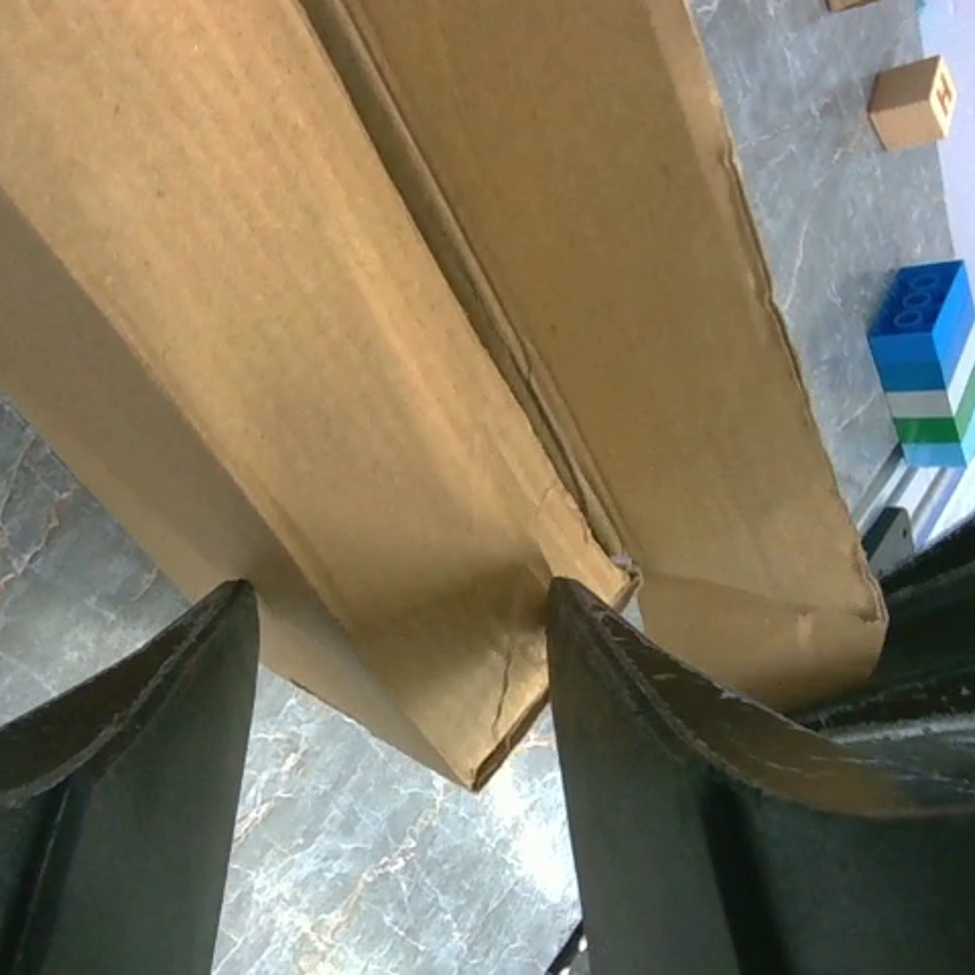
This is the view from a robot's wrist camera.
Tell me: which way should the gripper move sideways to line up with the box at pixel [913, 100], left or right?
right
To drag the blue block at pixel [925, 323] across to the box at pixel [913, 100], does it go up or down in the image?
up
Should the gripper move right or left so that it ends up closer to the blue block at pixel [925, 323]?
right
